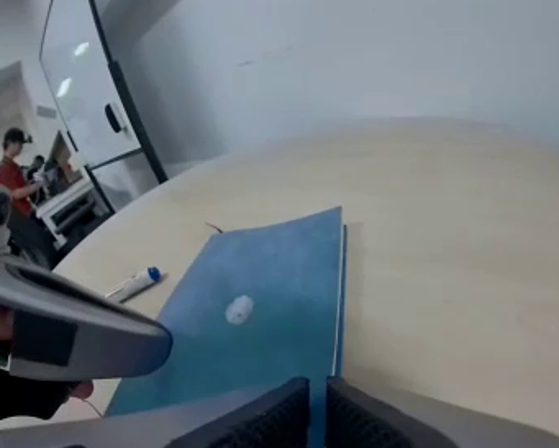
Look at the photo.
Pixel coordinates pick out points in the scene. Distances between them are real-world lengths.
Question: How far do you reckon the point at [486, 191] is from the point at [456, 189]?
Answer: approx. 33 mm

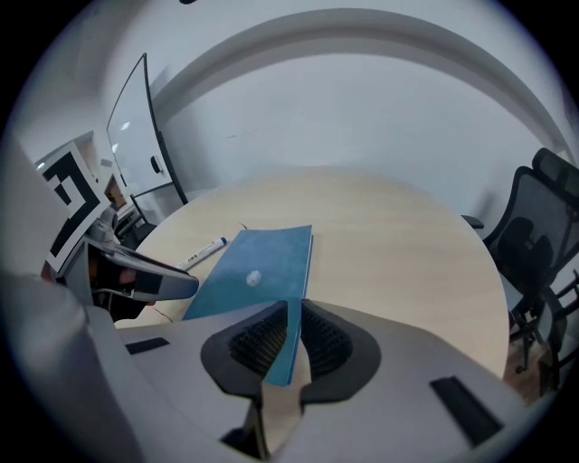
Question: How far do you reckon the point at [341, 168] is from the point at [173, 152]?
Answer: approx. 1378 mm

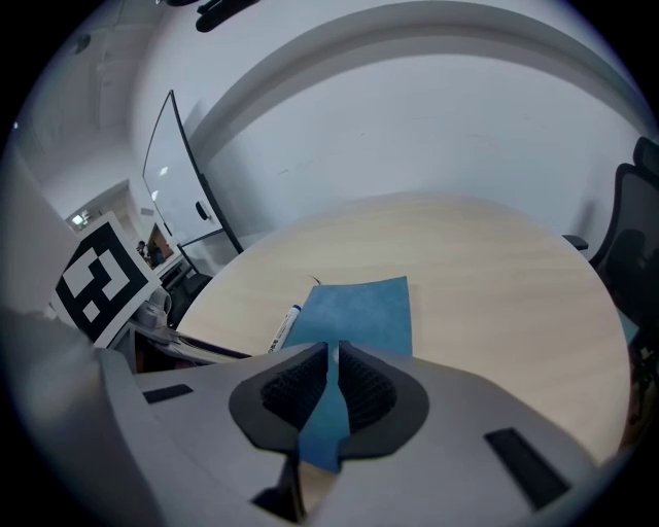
Question: How far do you reckon the point at [395, 289] is from the point at [437, 241]?
Answer: approx. 170 mm

